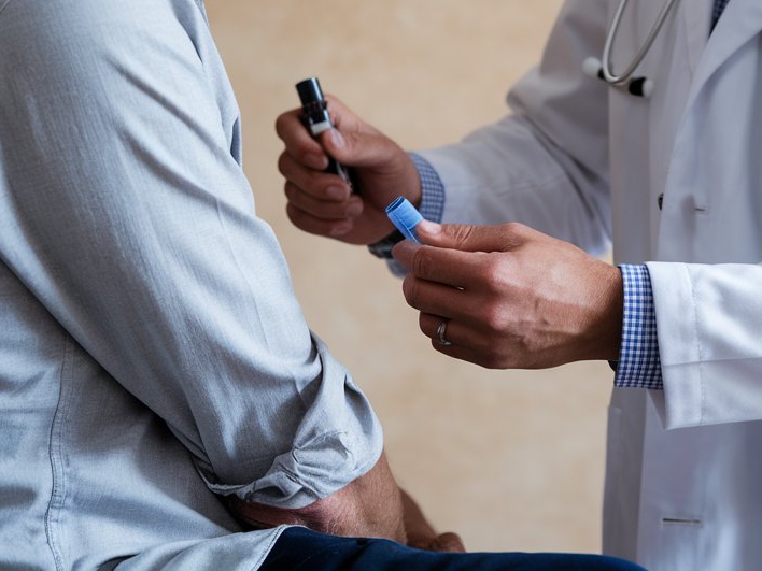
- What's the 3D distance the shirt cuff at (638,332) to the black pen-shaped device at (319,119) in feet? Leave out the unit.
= 1.1
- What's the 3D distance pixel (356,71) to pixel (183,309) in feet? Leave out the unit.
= 3.2
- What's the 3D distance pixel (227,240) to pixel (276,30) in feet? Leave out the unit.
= 3.0
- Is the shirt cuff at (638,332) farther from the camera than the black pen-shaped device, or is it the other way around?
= black pen-shaped device
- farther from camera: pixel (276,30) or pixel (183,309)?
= pixel (276,30)
